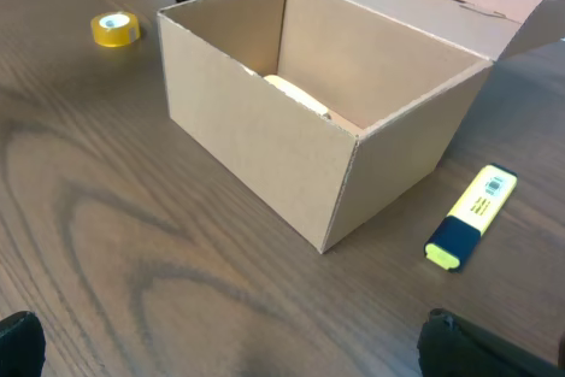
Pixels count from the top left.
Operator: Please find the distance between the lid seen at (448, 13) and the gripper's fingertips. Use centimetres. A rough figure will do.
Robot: 34 centimeters
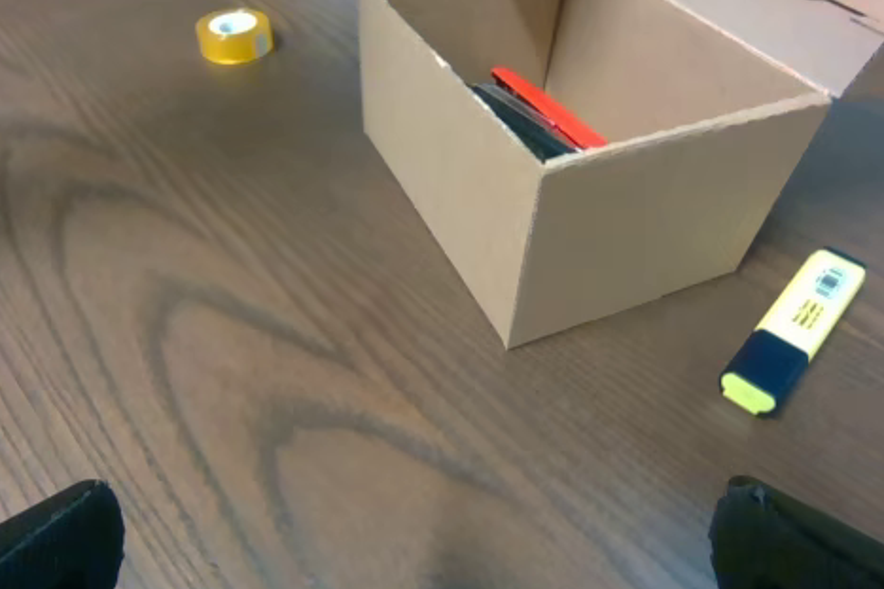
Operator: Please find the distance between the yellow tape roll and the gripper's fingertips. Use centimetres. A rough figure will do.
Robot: 45 centimeters
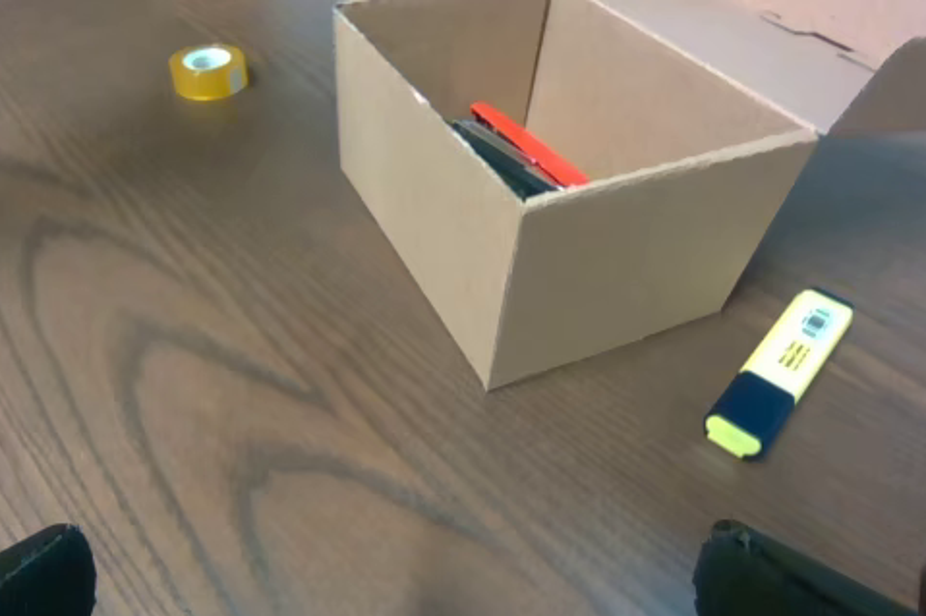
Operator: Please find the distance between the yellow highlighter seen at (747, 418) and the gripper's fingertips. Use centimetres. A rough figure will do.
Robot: 22 centimeters
